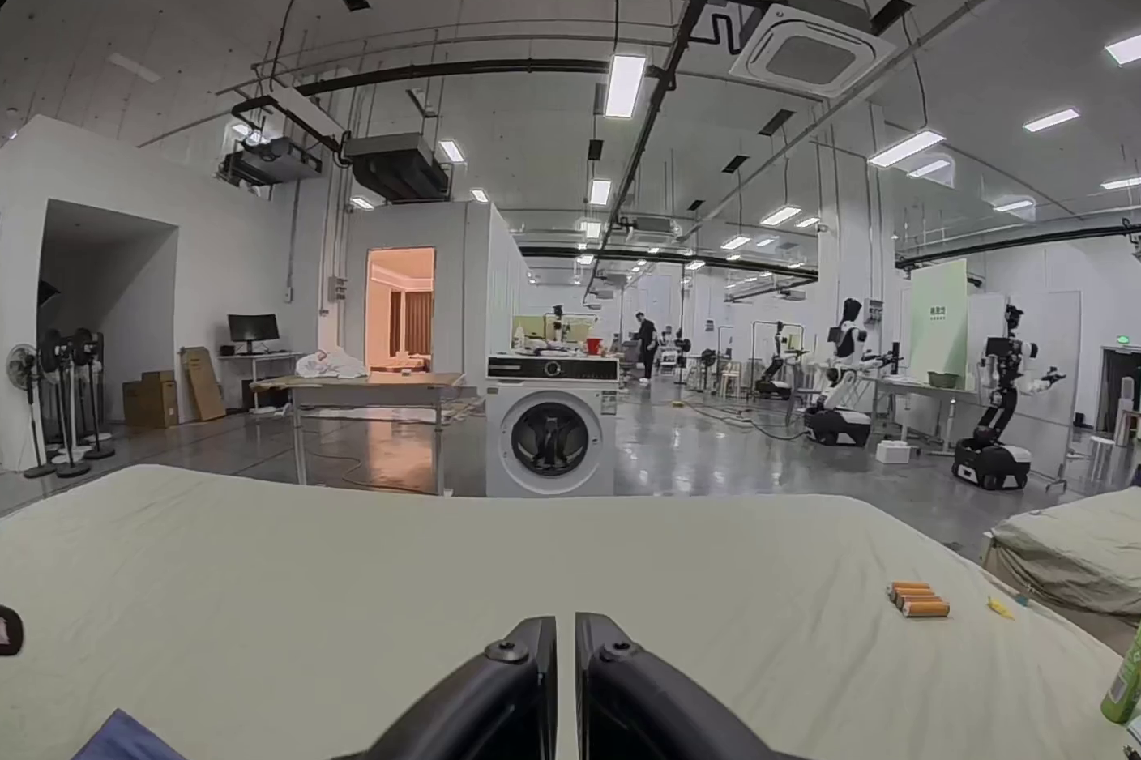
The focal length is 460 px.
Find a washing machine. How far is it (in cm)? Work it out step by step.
Pixel: (550, 403)
Endpoints: (486, 426), (615, 426)
Size in pixels = 615 − 486 = 129 px
Physical size ≈ 57.1 cm
Distance from the camera = focal length × physical size ÷ size in pixels = 460 × 57.1 ÷ 129 = 203.6 cm
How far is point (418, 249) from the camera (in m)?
6.432
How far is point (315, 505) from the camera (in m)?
0.860
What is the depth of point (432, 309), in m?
6.615
